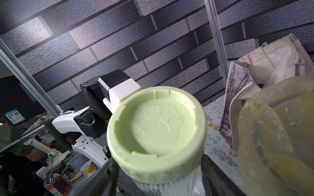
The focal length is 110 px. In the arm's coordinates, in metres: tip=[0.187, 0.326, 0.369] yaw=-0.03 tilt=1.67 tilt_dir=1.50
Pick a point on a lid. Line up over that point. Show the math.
Lid: pixel (156, 129)
Where the gripper would land: (159, 161)
Gap right in the picture ~ 0.012 m (measured parallel to the ground, though from here the point appears left of the landing spot)
Gap up in the picture ~ -0.003 m
Picture right, in the arm's axes = (cos(yaw), sin(yaw)) = (cos(-0.03), sin(-0.03)) = (1.000, -0.030)
Picture up, in the arm's axes = (-sin(yaw), cos(yaw)) = (0.030, 1.000)
Move = gap right * picture right + gap up * picture up = 0.012 * (1.000, -0.030) + (-0.003) * (0.030, 1.000) = (0.012, -0.003) m
New position = tip + move = (0.187, 0.326) + (0.012, -0.003) = (0.199, 0.323) m
Length of the move = sqrt(0.012**2 + (-0.003)**2) = 0.012 m
Already lined up (within 0.02 m)? 0.012 < 0.02, so yes
